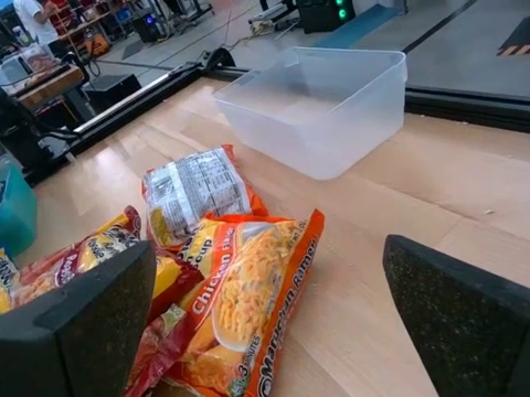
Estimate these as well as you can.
Which side would I find the red-and-yellow Maruchan packet seen at (197, 186) on relative to my fingers, left or right?
Left!

By how much should the gripper move forward to bring its tips level with the red-and-yellow Maruchan packet seen at (197, 186)? Roughly is fine.
Something like 22 cm.

Straight-line distance, gripper fingertips to the orange-red Maruchan packet seen at (251, 253)? Roughly is fine.
Looks like 13 cm.

